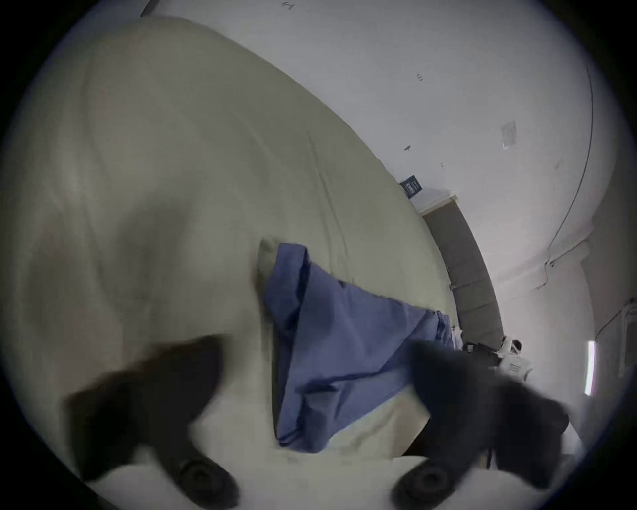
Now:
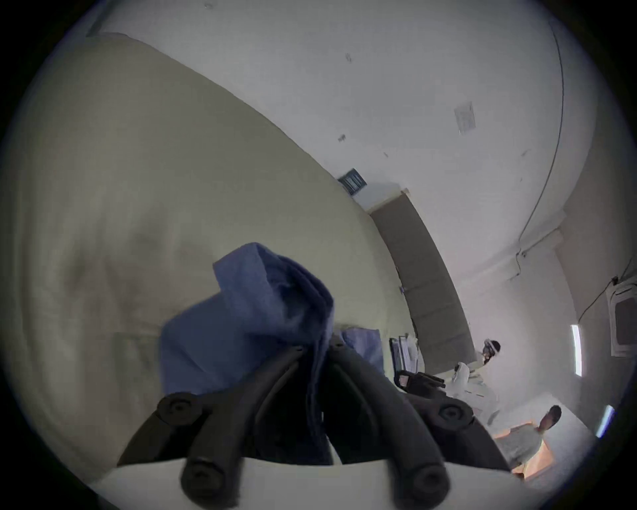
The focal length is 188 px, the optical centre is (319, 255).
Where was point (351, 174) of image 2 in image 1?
[410, 180]
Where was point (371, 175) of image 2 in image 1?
[427, 182]
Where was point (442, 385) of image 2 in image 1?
[496, 352]
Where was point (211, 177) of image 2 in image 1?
[360, 192]
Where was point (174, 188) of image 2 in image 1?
[351, 202]
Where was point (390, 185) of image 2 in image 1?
[442, 192]
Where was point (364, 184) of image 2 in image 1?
[420, 189]
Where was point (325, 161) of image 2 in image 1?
[391, 167]
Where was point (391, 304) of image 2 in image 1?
[446, 299]
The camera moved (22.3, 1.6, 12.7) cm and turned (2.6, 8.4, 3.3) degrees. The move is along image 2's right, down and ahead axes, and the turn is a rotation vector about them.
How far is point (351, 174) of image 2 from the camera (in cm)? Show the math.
Match in image 1: (410, 180)
Lens distortion: too large to triangulate
Estimated depth ≈ 109.3 cm
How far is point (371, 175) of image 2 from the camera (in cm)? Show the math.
Match in image 1: (427, 182)
Lens distortion: too large to triangulate
Estimated depth ≈ 112.0 cm
